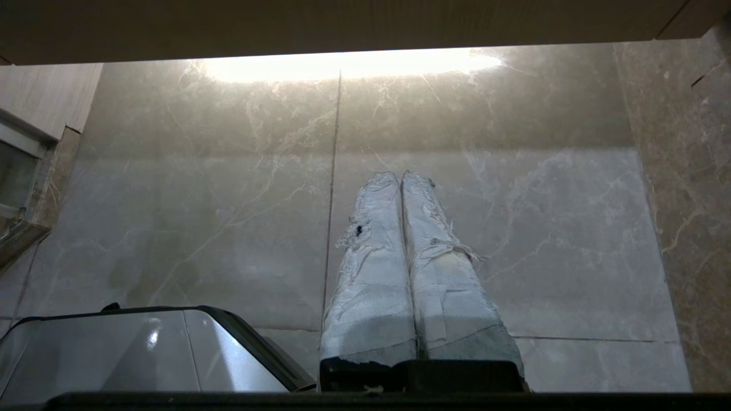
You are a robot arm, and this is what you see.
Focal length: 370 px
**Is the point at (x=308, y=89) less than 40 centimeters out from the lens? Yes or no?**
no

**What's farther from the viewpoint: the point at (x=221, y=190) or the point at (x=545, y=292)?**
the point at (x=221, y=190)

**Please verify whether the lens is less than 87 centimeters from the point at (x=539, y=19). Yes or no?**
yes

**What is the depth value of the point at (x=502, y=129)?**
About 69.1 centimeters.

**Camera distance of the point at (x=554, y=217)?**
About 62.7 centimeters.

**How far away from the viewer does the point at (x=513, y=158) sit?**
The camera is 67.0 centimeters from the point at (x=513, y=158).

**how far away is the point at (x=539, y=19) from the point at (x=308, y=89)**
That's roughly 45.1 centimeters.

